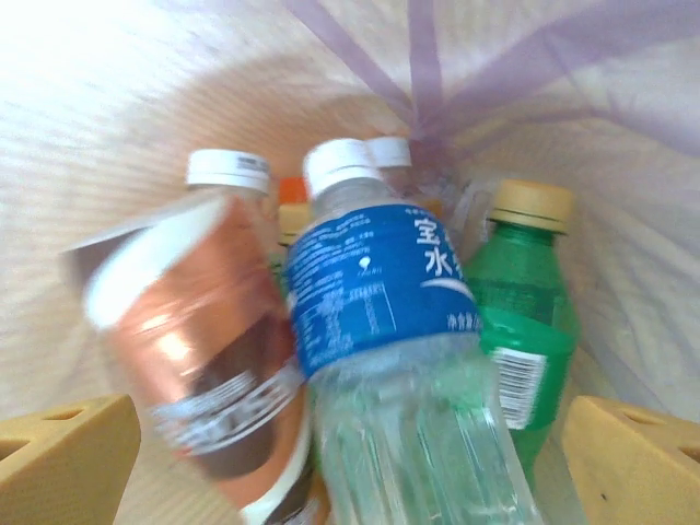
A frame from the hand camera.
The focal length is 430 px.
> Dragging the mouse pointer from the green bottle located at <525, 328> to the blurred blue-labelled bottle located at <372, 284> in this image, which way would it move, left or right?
Left
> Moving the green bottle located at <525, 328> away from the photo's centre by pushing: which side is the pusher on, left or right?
Left
